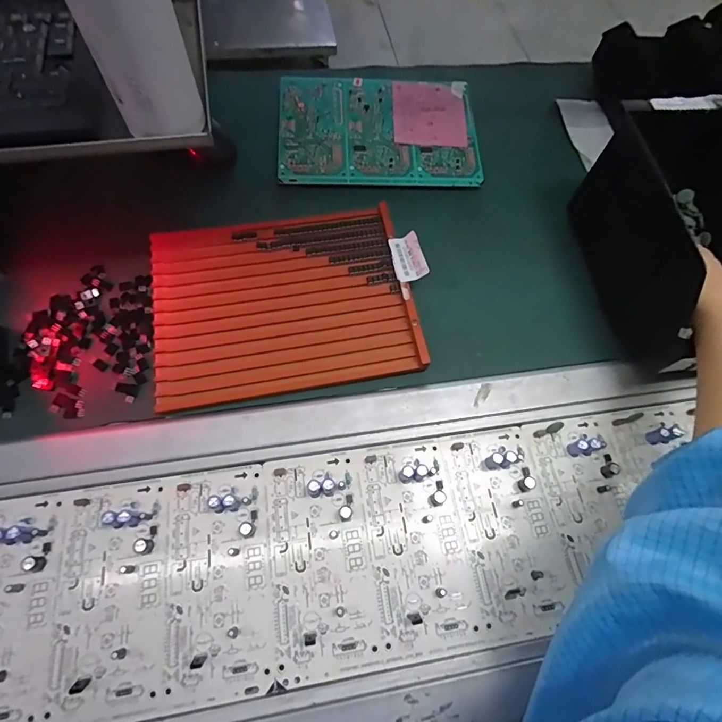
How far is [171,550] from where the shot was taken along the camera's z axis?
0.322 meters

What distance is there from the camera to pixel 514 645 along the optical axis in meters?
0.308

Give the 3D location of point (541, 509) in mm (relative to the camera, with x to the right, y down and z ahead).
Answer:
(149, 123, 352)

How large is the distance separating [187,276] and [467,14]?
6.346 feet

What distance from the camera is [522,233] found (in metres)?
0.453

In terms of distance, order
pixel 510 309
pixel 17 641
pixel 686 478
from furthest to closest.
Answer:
1. pixel 510 309
2. pixel 17 641
3. pixel 686 478

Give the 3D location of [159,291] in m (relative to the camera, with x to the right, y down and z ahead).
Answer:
(-0.188, -0.065, 0.399)

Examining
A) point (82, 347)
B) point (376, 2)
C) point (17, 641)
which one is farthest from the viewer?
point (376, 2)

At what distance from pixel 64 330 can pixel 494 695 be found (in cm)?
44.3

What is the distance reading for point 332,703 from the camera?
0.284 m

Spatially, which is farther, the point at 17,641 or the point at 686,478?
the point at 17,641

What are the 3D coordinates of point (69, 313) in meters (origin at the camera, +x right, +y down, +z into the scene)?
(-0.261, -0.042, 0.382)

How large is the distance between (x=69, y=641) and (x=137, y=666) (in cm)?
5.0

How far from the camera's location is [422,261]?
0.407 metres

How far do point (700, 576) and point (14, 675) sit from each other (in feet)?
1.369

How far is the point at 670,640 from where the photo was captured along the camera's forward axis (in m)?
0.207

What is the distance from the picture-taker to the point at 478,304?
1.431ft

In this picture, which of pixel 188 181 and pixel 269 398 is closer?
pixel 269 398

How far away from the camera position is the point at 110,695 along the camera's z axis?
284 millimetres

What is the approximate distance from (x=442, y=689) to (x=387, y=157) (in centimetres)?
48.3

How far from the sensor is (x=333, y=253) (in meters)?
0.421

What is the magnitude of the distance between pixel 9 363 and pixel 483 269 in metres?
0.437

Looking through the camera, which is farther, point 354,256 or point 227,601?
point 354,256
